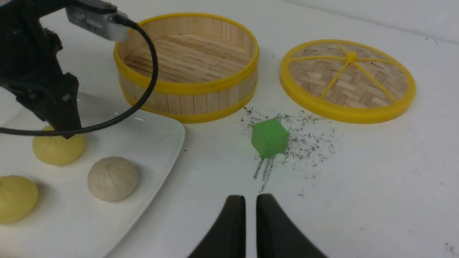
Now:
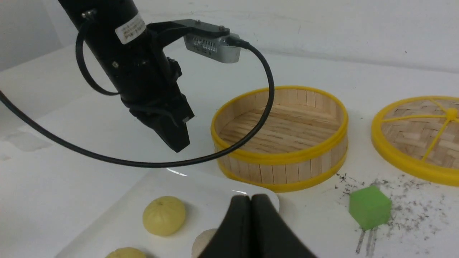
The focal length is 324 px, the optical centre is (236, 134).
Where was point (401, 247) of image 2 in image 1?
[292, 173]
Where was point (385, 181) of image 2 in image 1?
[286, 115]
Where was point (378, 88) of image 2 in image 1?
[292, 28]
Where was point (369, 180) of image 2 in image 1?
[272, 114]
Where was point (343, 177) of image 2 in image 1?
[250, 111]
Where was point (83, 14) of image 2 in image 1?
moved
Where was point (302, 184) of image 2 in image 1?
[210, 115]
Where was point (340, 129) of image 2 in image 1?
[250, 64]
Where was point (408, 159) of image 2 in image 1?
[309, 96]
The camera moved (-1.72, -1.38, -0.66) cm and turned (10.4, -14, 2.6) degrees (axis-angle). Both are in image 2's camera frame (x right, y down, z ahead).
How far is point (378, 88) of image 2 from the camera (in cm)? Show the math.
Same point in image 1: (292, 28)
Lens distortion: small
Without the rotation = (292, 28) rotated by (-10.4, 14, -2.6) degrees = (371, 81)
Parallax in x = 371 - 378 = -7 px, too small to triangulate
Depth ≈ 69.6 cm
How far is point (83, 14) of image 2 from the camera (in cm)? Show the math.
Same point in image 1: it moved, so can't triangulate
Depth ≈ 26.5 cm
